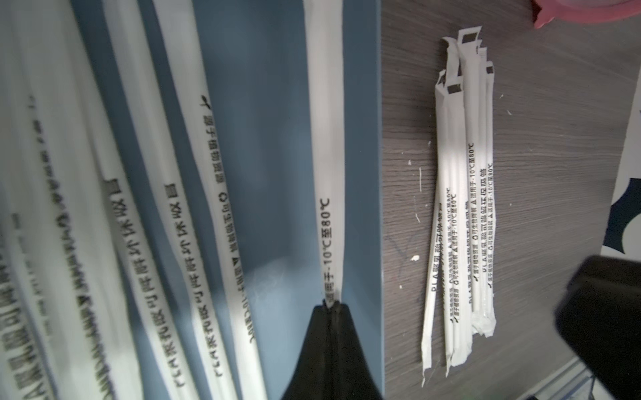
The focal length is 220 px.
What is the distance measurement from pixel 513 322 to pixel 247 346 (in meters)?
0.294

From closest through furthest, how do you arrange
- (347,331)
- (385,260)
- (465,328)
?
(347,331) → (385,260) → (465,328)

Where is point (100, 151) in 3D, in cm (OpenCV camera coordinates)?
(-7.9, -1.4, 7.8)

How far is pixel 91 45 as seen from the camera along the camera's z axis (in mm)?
74

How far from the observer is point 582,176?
271mm

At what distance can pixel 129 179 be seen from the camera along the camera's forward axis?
0.085 m

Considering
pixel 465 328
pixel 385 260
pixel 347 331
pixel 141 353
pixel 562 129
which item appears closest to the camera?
pixel 347 331

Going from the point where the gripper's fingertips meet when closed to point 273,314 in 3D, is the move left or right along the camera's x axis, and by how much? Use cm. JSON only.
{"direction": "left", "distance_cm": 2.9}

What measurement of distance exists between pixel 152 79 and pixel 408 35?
13.6 centimetres

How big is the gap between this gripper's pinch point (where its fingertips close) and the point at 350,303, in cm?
4.7

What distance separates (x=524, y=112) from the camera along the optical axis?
0.200 metres

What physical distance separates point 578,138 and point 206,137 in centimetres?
37.3

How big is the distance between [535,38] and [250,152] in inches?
10.09

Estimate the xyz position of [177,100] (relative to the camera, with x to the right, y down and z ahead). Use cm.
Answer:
(-5.8, -3.4, 8.7)

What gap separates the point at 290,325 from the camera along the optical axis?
130mm

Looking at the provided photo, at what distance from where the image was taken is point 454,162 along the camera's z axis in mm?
160

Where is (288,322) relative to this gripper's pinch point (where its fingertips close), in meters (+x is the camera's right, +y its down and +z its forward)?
(-0.021, 0.019, 0.034)

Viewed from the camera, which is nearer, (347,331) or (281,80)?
(347,331)

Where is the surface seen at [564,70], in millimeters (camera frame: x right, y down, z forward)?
(234, -113, 219)

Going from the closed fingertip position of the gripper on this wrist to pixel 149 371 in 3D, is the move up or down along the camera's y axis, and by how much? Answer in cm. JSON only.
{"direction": "down", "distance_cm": 2.3}

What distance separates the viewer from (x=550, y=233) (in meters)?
0.258

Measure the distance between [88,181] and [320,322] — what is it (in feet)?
0.306

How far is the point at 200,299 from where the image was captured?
0.103 metres

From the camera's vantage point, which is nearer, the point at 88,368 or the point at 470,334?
the point at 88,368

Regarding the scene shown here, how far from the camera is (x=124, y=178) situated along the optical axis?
0.083 m

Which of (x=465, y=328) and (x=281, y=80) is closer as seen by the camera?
(x=281, y=80)

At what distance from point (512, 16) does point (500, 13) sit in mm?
15
